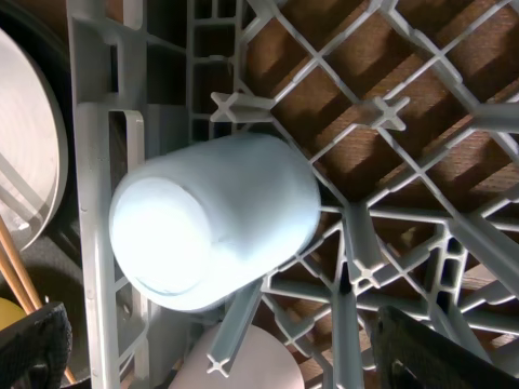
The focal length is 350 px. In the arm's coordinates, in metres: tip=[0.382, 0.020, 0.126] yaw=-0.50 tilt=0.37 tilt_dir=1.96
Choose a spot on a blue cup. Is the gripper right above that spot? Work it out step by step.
Blue cup: pixel (213, 226)
Where the gripper would land: (242, 273)
Error right in the picture ~ -0.009 m
Error up in the picture ~ 0.018 m
Picture right, in the arm's axes = (cos(yaw), sin(yaw)) = (cos(-0.50), sin(-0.50)) = (0.878, -0.479)
Picture up, in the arm's axes = (-sin(yaw), cos(yaw)) = (0.479, 0.878)
Move = error right * picture right + error up * picture up = -0.009 * (0.878, -0.479) + 0.018 * (0.479, 0.878) = (0.001, 0.020) m
New position = tip + move = (0.382, 0.020) + (0.001, 0.020) = (0.383, 0.040) m
Distance to move = sqrt(0.001**2 + 0.020**2) = 0.02002 m
Lined up (within 0.02 m)? 0.02002 >= 0.02, so no
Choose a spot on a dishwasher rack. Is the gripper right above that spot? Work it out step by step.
Dishwasher rack: pixel (93, 162)
Where the gripper would land: (242, 273)
Error right in the picture ~ -0.060 m
Error up in the picture ~ 0.038 m
Picture right, in the arm's axes = (cos(yaw), sin(yaw)) = (cos(-0.50), sin(-0.50)) = (0.878, -0.479)
Picture up, in the arm's axes = (-sin(yaw), cos(yaw)) = (0.479, 0.878)
Move = error right * picture right + error up * picture up = -0.060 * (0.878, -0.479) + 0.038 * (0.479, 0.878) = (-0.034, 0.062) m
New position = tip + move = (0.382, 0.020) + (-0.034, 0.062) = (0.348, 0.082) m
Distance to move = sqrt((-0.034)**2 + 0.062**2) = 0.071 m
Lined up (within 0.02 m)? 0.071 >= 0.02, so no
